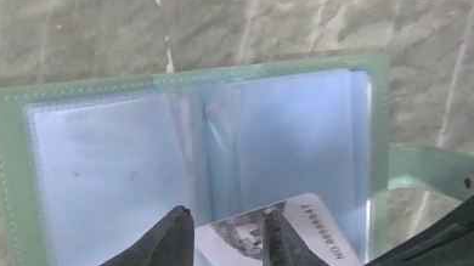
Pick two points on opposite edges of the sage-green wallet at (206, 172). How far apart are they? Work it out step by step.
True size ~ 17.7 cm
Edges: (1, 196), (418, 148)
Size in pixels = sqrt((418 - 1)**2 + (196 - 148)**2) = 420 px
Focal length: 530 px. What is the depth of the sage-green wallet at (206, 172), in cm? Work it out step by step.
Distance = focal length * true size / size in pixels = 530 * 17.7 / 420 = 22.3 cm
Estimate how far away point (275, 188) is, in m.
0.221
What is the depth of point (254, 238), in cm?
18.3
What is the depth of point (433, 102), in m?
0.243
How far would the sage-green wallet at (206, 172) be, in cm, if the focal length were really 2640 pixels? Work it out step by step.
Distance = focal length * true size / size in pixels = 2640 * 17.7 / 420 = 111.3 cm
